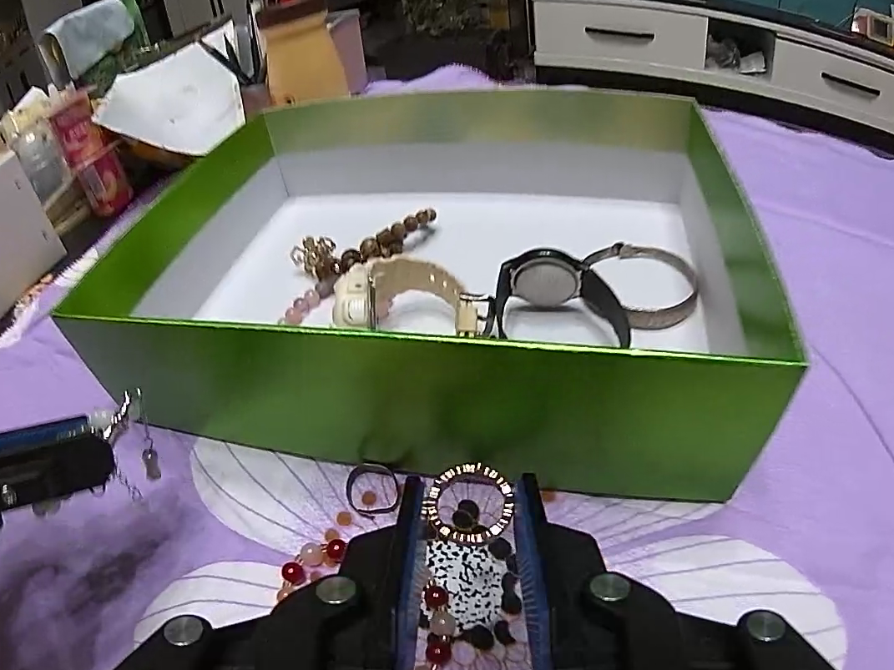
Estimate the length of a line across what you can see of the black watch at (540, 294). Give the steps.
Actual size ~ 5.2 cm
Endpoints: (495, 291), (618, 300)
Size in the image = sqrt((618 - 495)**2 + (300 - 291)**2) = 123 px
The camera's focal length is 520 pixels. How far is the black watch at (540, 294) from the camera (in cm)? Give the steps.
Depth = focal length * actual size / size in the image = 520 * 5.2 / 123 = 22.0 cm
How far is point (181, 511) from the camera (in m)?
0.18
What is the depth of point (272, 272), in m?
0.28
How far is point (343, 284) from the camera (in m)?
0.20
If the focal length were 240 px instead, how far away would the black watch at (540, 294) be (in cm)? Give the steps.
Depth = focal length * actual size / size in the image = 240 * 5.2 / 123 = 10.1 cm
